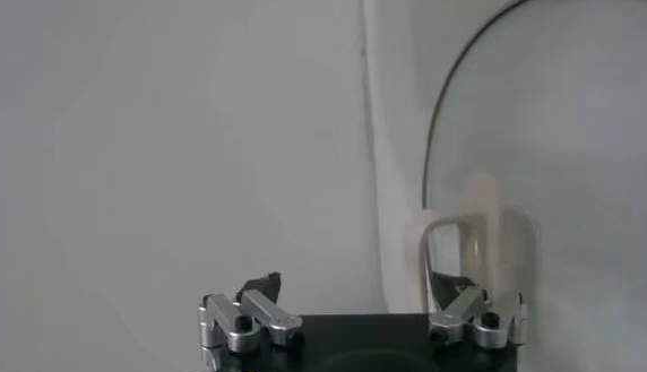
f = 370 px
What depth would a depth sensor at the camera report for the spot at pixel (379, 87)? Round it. 47 centimeters.
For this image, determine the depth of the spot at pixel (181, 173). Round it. 52 centimeters.
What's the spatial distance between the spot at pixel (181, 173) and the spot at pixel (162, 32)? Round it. 18 centimeters.
